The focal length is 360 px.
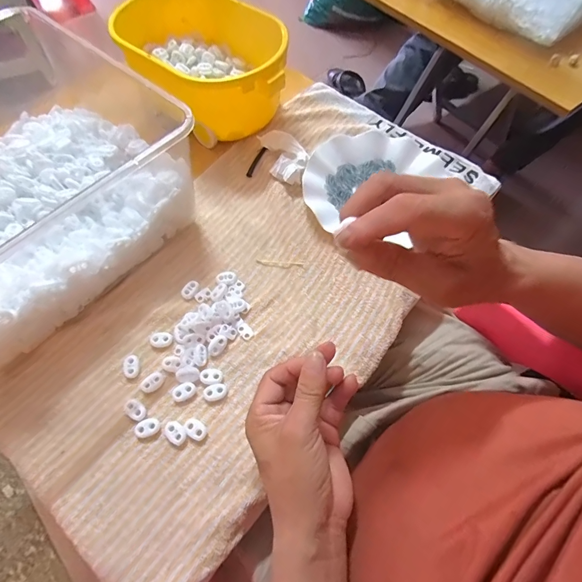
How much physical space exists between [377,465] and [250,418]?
11.7cm

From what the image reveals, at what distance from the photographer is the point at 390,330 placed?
387mm

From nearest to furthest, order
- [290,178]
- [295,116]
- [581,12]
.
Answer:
[290,178] → [295,116] → [581,12]

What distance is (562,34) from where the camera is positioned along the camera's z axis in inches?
23.97

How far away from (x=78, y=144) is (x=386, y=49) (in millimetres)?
1425

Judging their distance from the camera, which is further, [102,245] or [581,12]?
[581,12]

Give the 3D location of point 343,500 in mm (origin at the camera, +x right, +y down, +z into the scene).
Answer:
(39, 156, 270)

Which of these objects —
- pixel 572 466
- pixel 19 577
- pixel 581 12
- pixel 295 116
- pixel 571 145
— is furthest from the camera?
pixel 571 145

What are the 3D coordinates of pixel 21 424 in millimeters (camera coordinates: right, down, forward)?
(-248, 123, 333)

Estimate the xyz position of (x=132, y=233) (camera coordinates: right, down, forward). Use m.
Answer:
(-0.158, -0.058, 0.363)

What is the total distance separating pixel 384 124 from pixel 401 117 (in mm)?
766

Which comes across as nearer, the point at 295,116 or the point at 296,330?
the point at 296,330

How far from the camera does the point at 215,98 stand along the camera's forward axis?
1.427 ft

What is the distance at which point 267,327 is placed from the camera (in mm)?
384

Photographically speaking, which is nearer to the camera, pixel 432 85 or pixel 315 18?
pixel 432 85

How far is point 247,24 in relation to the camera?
503 millimetres

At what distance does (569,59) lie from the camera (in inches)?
24.18

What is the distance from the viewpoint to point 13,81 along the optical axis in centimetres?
129.9

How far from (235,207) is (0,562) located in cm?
83.2

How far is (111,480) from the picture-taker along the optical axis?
32.0 cm

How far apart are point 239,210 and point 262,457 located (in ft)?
0.964

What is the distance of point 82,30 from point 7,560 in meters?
1.825

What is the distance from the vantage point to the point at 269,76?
0.432m
